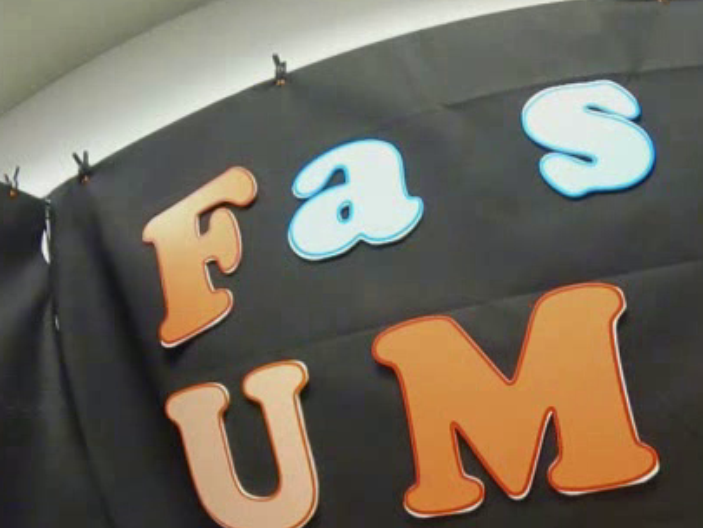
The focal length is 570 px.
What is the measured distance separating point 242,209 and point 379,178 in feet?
0.874

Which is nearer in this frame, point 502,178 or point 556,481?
point 556,481

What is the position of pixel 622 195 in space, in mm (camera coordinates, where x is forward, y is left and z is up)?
(738, -381, 133)

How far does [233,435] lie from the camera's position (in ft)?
2.847

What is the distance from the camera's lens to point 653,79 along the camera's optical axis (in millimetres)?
787

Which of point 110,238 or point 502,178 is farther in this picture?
point 110,238

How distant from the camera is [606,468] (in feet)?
1.977

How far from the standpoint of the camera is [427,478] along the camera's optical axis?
0.694 m

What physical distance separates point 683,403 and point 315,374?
1.744 feet

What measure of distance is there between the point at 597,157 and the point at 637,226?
0.144 meters

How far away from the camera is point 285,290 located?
90.7 centimetres

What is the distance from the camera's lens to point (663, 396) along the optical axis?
2.005ft

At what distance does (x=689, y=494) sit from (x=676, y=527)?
54mm

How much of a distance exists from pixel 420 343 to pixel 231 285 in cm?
37.6

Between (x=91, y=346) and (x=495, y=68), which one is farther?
(x=91, y=346)

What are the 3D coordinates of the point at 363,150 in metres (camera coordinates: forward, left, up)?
(0.951, -0.016, 0.227)

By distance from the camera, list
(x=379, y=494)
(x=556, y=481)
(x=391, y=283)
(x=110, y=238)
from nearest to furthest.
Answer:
(x=556, y=481) → (x=379, y=494) → (x=391, y=283) → (x=110, y=238)

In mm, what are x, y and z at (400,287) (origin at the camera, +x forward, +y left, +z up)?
(818, -71, -39)

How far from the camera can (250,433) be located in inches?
33.55

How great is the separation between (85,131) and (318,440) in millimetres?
1315

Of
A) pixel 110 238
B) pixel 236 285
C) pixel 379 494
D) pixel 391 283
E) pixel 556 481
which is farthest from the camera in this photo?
pixel 110 238

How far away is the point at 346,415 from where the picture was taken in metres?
0.779

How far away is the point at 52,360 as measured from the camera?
107.4cm
